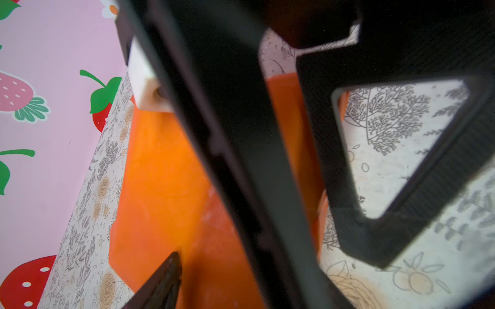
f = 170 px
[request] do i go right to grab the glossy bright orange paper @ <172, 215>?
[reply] No.
